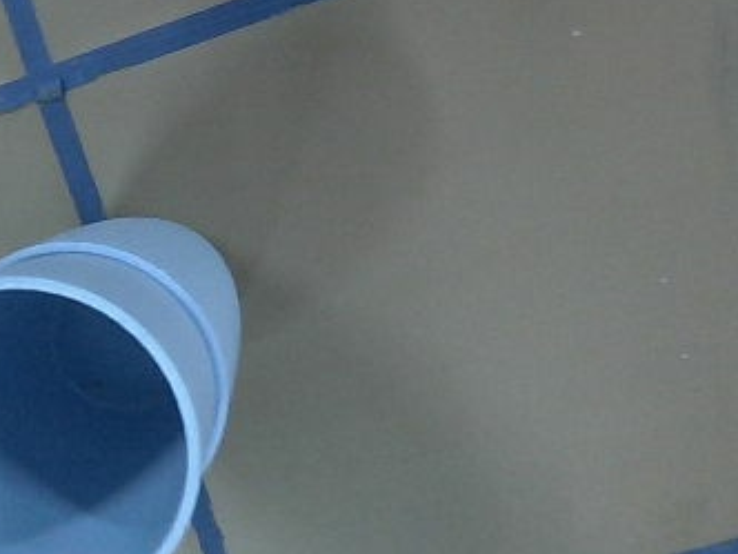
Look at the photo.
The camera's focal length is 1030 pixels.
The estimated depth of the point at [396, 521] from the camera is 386 mm.
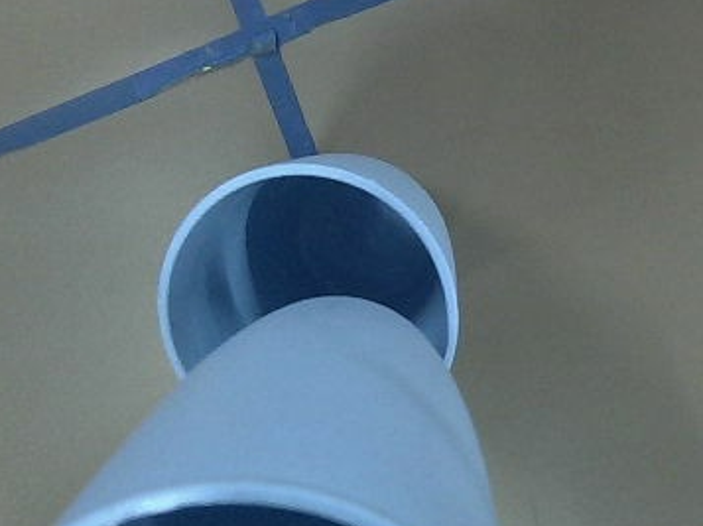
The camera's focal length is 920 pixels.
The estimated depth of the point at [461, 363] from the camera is 342 mm.
